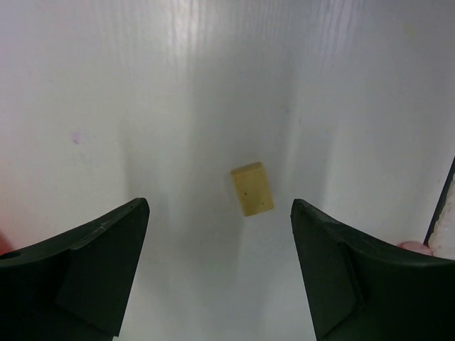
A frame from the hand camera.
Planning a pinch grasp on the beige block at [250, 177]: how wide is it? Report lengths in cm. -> Around 2.2 cm.
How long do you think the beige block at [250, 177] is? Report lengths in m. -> Around 0.034 m.
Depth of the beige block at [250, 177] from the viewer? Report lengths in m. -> Around 0.189 m.
